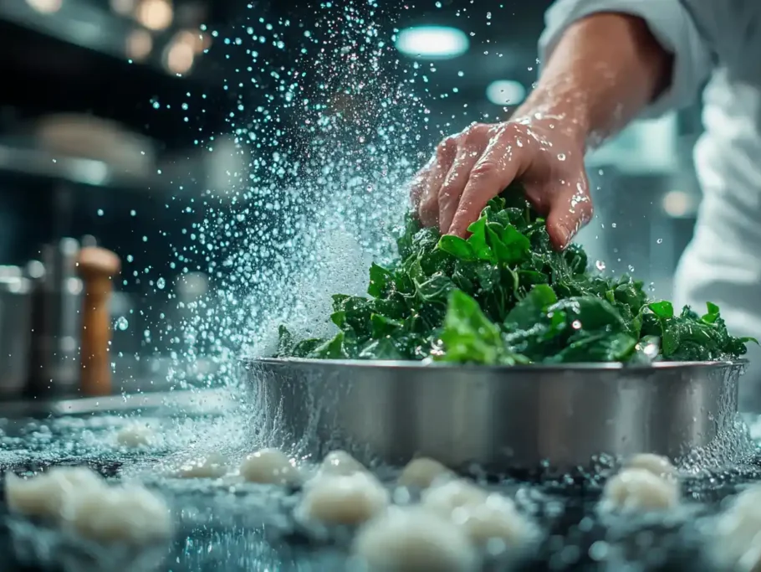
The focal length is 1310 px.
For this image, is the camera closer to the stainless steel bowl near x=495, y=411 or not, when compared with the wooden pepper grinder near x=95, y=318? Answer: yes
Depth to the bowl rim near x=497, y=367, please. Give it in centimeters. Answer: 79.3
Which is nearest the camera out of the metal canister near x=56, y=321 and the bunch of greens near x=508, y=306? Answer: bunch of greens
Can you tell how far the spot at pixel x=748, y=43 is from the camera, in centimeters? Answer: 142.3
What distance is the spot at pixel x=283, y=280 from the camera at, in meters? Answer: 1.136
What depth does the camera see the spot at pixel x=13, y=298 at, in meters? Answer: 1.602
